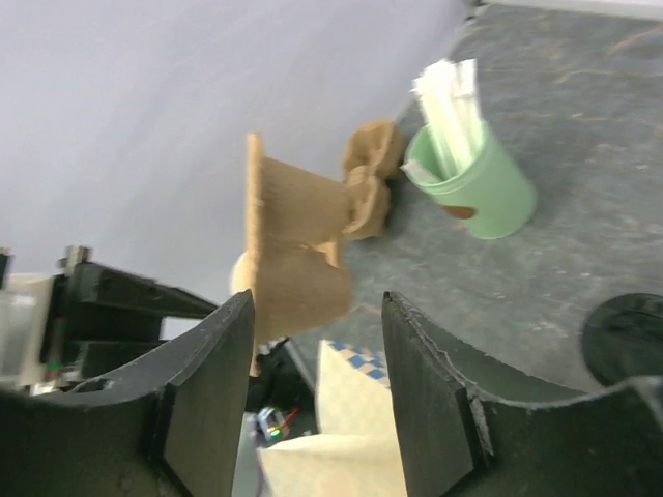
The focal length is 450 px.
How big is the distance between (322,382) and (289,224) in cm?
21.8

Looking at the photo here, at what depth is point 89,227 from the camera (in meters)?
0.768

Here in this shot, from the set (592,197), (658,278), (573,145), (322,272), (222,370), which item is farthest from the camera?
(573,145)

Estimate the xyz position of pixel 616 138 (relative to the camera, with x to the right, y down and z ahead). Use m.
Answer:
(0.359, -0.139, 0.567)

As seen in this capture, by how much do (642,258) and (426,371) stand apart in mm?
518

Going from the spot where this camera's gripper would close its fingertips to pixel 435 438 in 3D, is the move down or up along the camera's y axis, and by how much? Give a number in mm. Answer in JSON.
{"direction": "down", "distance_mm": 18}

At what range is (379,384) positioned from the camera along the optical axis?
32.7 cm

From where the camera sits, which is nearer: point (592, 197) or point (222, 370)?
point (222, 370)

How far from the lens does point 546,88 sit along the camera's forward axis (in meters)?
0.666

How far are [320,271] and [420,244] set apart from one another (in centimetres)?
52.9

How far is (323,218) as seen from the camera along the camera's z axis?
0.199 m

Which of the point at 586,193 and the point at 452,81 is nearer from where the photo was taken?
the point at 452,81

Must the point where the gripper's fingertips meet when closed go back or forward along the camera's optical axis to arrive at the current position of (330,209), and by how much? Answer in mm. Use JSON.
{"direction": "forward", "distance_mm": 51}

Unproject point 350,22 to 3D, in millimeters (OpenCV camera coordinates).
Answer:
(34, -405, 801)

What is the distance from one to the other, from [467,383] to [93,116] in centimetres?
76.2

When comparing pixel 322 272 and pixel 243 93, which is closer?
pixel 322 272

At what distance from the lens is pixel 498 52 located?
2.483 feet

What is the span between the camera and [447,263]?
0.659 metres

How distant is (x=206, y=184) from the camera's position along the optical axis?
82.9 cm

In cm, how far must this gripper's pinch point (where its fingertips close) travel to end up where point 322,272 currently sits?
4.8

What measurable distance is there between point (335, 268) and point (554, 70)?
63.4 centimetres

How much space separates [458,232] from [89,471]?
65.5cm

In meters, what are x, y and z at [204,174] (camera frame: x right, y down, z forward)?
(-0.233, -0.136, 0.817)

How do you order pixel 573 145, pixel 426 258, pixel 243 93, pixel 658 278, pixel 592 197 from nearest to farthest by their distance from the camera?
pixel 658 278, pixel 592 197, pixel 573 145, pixel 426 258, pixel 243 93

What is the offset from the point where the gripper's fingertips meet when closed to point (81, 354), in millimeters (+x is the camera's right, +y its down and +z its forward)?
(-131, 40, 89)

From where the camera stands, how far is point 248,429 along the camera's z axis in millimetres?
781

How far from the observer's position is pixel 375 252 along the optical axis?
2.496 ft
